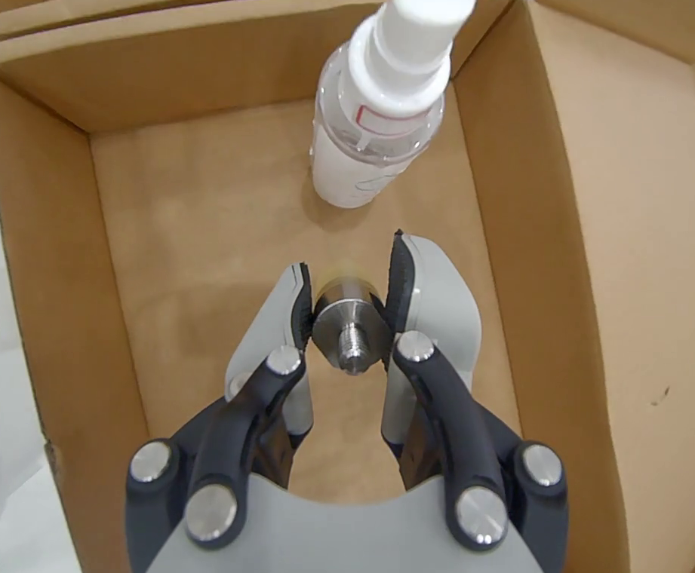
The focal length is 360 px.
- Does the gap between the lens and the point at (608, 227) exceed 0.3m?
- nope
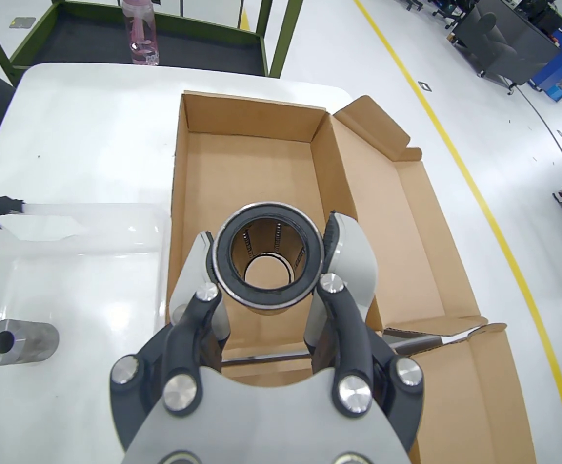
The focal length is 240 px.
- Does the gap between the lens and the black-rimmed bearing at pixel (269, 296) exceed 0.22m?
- nope
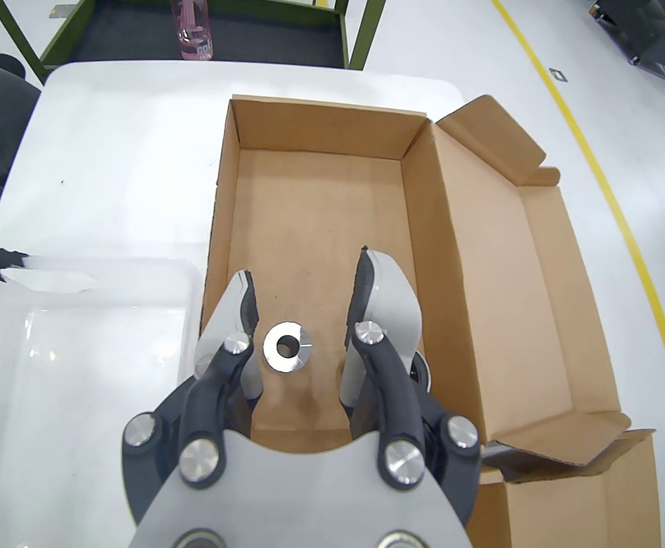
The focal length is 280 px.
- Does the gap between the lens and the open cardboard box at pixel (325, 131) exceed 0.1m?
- yep
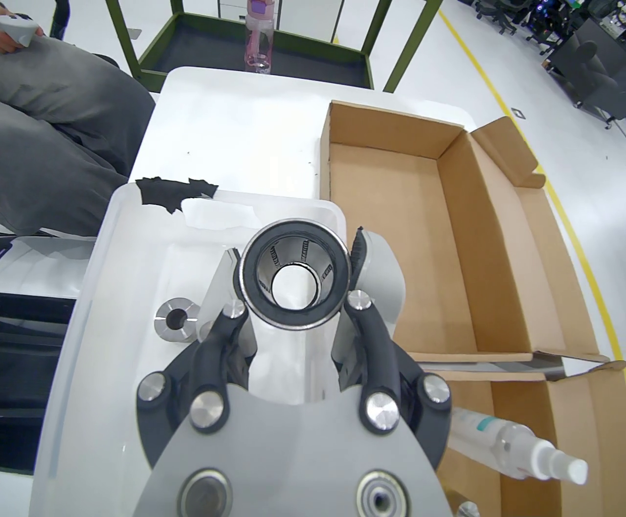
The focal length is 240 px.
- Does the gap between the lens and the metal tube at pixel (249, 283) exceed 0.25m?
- nope
